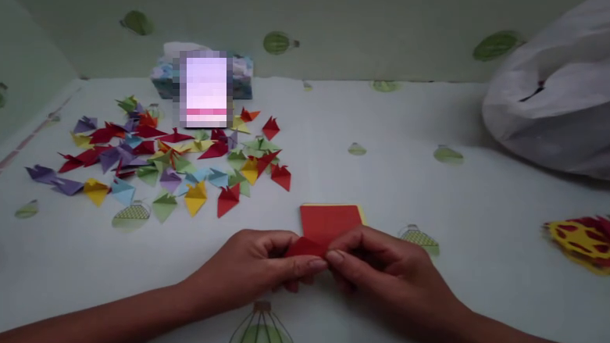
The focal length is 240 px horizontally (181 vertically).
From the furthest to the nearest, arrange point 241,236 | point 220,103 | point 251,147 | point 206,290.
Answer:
point 220,103
point 251,147
point 241,236
point 206,290

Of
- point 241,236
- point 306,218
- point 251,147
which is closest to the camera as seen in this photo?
point 241,236

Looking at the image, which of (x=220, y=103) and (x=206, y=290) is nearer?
(x=206, y=290)

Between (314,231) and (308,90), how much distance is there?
0.39 meters

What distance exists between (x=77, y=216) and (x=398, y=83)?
2.099 feet

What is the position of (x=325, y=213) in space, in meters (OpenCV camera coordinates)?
(0.022, 0.068, 0.304)

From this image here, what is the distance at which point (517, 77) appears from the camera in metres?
0.33

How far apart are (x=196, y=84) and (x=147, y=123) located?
132mm

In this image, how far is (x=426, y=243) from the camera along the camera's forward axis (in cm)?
30.7

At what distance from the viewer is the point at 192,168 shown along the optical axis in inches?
12.94

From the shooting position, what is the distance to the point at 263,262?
19.2 centimetres

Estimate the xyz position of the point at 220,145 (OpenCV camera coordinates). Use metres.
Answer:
(-0.133, -0.053, 0.365)

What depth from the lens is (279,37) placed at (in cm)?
44.5

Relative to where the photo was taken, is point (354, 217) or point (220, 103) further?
point (220, 103)

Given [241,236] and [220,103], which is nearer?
[241,236]

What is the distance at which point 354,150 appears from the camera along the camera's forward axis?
0.40m

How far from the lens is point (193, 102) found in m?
0.41

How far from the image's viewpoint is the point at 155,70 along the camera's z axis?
1.291 feet

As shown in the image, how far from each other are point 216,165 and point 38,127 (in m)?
0.33

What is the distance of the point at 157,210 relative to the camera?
0.909 ft

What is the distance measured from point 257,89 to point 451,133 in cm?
36.3

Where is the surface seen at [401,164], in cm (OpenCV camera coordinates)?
(13.7, -1.3, 39.2)

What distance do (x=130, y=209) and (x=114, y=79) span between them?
41.1 cm
